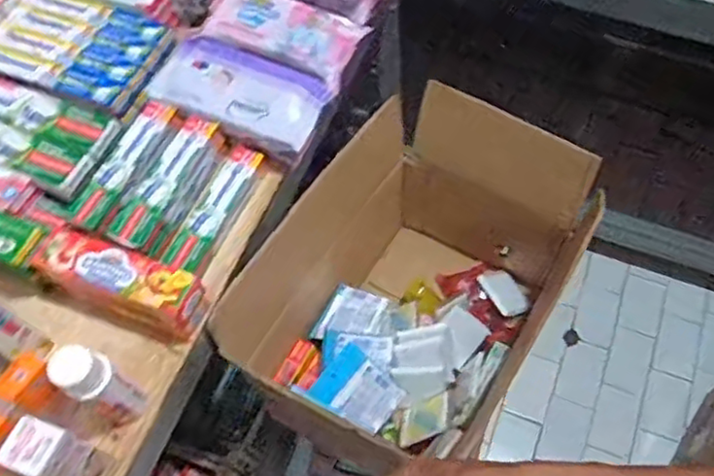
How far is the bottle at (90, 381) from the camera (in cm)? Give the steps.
Endpoints: (47, 360), (147, 399)
Physical span ≈ 9.4 cm
Span in the image = √((147 - 47)² + (399 - 360)²) = 107 px
Focal length ≈ 660 px
Distance = focal length · physical span / span in the image = 660 · 9.4 / 107 = 58.0 cm
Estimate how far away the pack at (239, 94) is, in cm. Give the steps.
Endpoints: (167, 58), (315, 129)
Physical span ≈ 18.5 cm
Span in the image = √((315 - 167)² + (129 - 58)²) = 164 px
Distance = focal length · physical span / span in the image = 660 · 18.5 / 164 = 74.5 cm
